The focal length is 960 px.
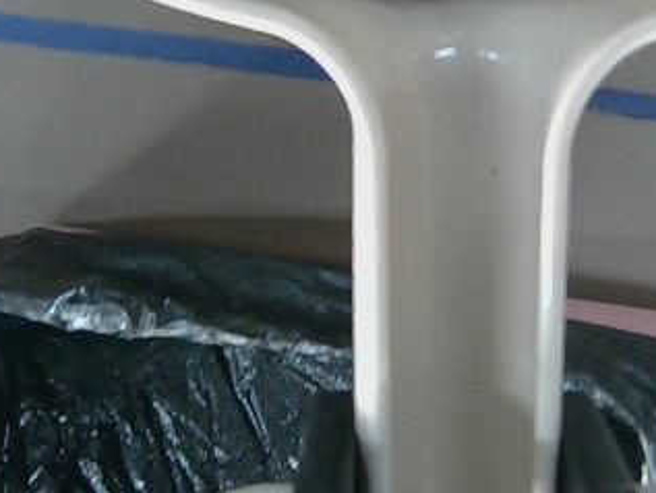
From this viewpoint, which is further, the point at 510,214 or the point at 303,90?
the point at 303,90

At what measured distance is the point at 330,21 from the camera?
0.142m

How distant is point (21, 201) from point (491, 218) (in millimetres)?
245

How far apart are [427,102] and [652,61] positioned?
212 millimetres

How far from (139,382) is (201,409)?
0.023 metres

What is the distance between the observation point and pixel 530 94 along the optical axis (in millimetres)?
140

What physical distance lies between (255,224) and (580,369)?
0.124 meters

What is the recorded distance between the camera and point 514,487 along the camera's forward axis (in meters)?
0.140

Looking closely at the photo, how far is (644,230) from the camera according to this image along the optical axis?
0.333 meters

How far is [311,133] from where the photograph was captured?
1.099 feet

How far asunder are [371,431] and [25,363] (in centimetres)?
22.5

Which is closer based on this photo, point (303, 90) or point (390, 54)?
point (390, 54)

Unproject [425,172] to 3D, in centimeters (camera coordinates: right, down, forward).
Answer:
(1.4, -1.1, 14.1)

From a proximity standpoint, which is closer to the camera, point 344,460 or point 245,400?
point 344,460

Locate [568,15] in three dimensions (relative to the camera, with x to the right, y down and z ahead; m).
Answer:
(0.036, -0.035, 0.143)

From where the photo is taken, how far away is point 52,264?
32.0 centimetres

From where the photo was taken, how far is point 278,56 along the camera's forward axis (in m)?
0.332

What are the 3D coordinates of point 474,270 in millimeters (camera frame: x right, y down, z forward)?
(21, 3, 139)

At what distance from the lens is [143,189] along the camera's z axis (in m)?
0.341

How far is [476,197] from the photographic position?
0.458 ft

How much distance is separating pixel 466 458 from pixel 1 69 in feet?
0.833
